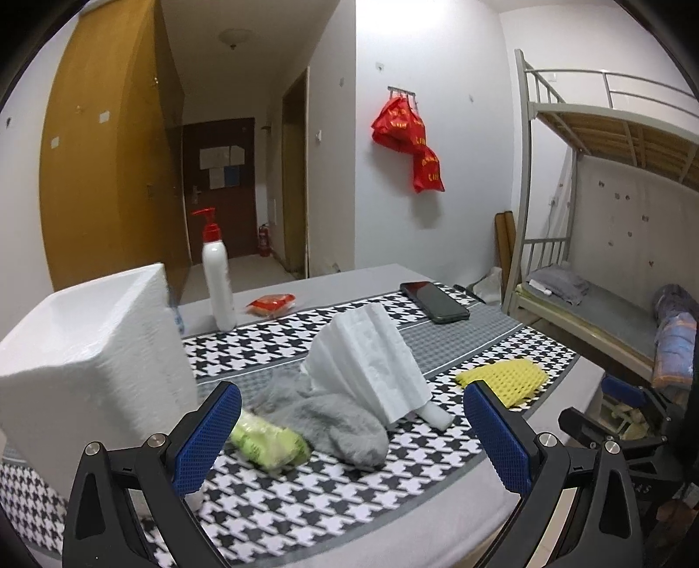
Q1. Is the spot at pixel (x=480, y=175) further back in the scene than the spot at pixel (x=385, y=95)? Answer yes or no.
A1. yes

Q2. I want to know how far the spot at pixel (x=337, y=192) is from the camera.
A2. approximately 1.58 metres

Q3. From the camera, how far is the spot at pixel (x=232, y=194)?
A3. approximately 3.32 metres

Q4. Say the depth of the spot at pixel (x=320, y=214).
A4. approximately 1.89 metres

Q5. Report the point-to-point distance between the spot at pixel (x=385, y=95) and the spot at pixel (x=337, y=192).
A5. approximately 0.69 metres

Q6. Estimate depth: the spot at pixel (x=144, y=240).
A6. approximately 1.37 metres

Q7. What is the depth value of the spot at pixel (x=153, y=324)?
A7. approximately 0.17 metres

